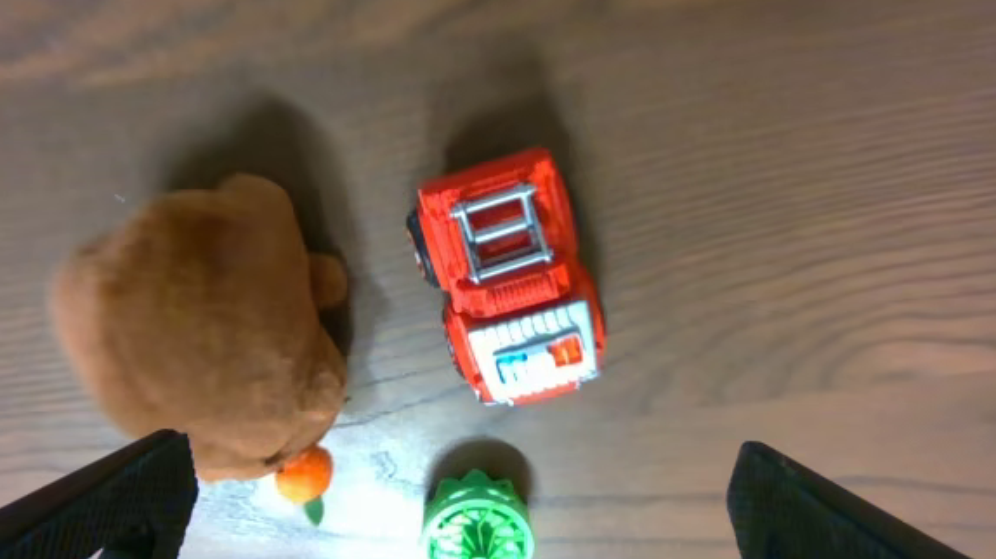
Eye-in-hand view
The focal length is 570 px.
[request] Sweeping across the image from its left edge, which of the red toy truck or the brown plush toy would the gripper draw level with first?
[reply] The brown plush toy.
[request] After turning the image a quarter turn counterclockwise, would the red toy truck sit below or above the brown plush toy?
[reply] Above.
